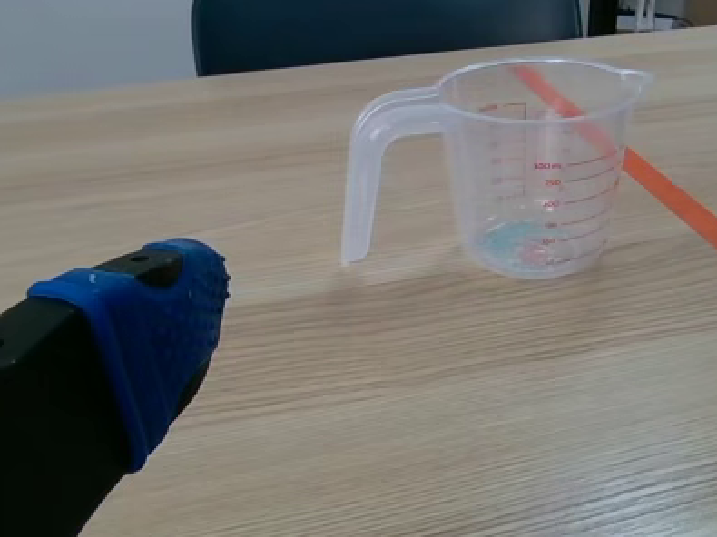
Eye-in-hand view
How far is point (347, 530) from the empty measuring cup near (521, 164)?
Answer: Approximately 0.161m
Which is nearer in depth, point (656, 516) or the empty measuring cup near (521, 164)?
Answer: Point (656, 516)
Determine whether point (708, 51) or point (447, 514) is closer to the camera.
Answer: Point (447, 514)
